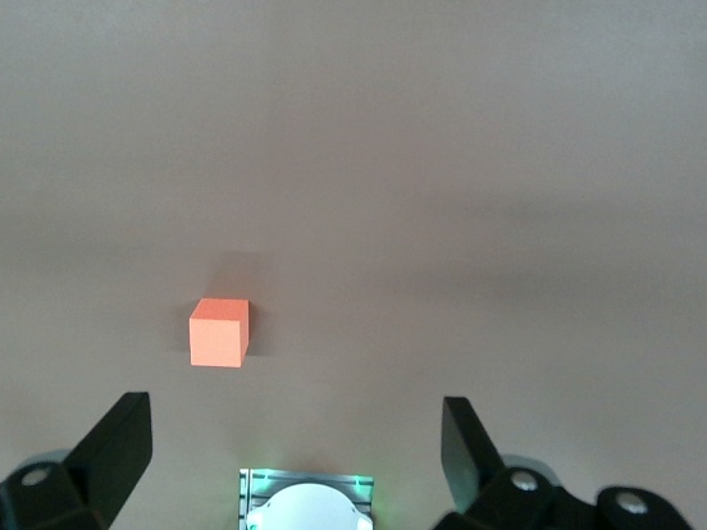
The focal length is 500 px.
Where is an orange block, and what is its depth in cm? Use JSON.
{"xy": [218, 324], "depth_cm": 58.5}
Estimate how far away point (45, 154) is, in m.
0.58
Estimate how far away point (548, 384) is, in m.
0.68
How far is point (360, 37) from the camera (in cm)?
54.3
